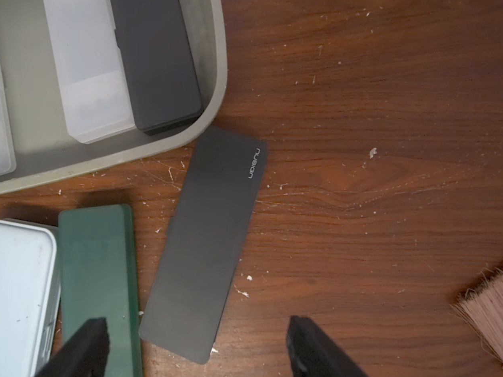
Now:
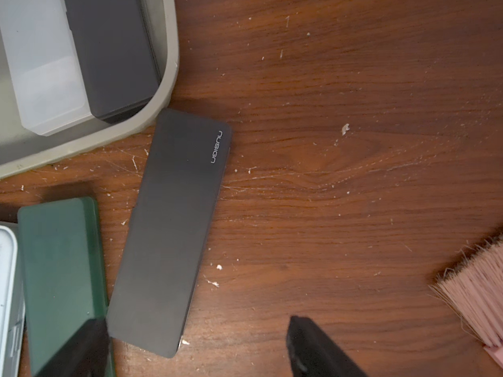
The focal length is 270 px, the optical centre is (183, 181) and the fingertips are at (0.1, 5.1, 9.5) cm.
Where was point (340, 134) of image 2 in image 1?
[368, 157]
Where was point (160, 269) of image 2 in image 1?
[196, 277]
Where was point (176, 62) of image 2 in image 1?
[225, 84]
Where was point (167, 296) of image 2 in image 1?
[202, 303]
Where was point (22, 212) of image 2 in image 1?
[63, 215]
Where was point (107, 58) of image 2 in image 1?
[153, 75]
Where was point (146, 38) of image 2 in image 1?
[190, 57]
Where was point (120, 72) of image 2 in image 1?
[165, 88]
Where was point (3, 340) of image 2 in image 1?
[37, 340]
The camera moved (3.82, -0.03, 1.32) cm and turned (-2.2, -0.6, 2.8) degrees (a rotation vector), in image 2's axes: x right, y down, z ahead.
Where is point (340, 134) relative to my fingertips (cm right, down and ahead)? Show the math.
Same point in image 1: (368, 157)
Lens distortion: small
Without the rotation = (368, 157) rotated by (2.2, 0.6, -2.8) degrees = (371, 137)
Parallax in x = 371 - 340 = 31 px
Pixels from centre = 371 - 183 = 188 px
Depth = (focal length · move right - pixels from centre · move ahead) / parallax = (270 · 3.82 - 188 · 1.32) / 31 = (1031.4 - 248.16) / 31 = 783.24 / 31 = 25.3 cm
Right of the camera ≈ 14.7 cm
Down from the camera ≈ -4.1 cm
Offset = (right, down, depth) - fingertips = (14.7, -4.1, 25.3) - (0.1, 5.1, 9.5) = (14.6, -9.2, 15.8) cm
Between the fingers? no
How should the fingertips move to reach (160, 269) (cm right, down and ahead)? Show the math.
Same point in image 1: (196, 277)
Lens distortion: small
Without the rotation = (196, 277) rotated by (2.2, 0.6, -2.8) degrees = (203, 265)
Parallax in x = 203 - 160 = 43 px
Pixels from centre = 203 - 183 = 20 px
Depth = (focal length · move right - pixels from centre · move ahead) / parallax = (270 · 3.82 - 20 · 1.32) / 43 = (1031.4 - 26.4) / 43 = 1005 / 43 = 23.4 cm
Right of the camera ≈ -2.0 cm
Down from the camera ≈ 7.1 cm
Offset = (right, down, depth) - fingertips = (-2.0, 7.1, 23.4) - (0.1, 5.1, 9.5) = (-2.1, 2.0, 13.9) cm
Between the fingers? no
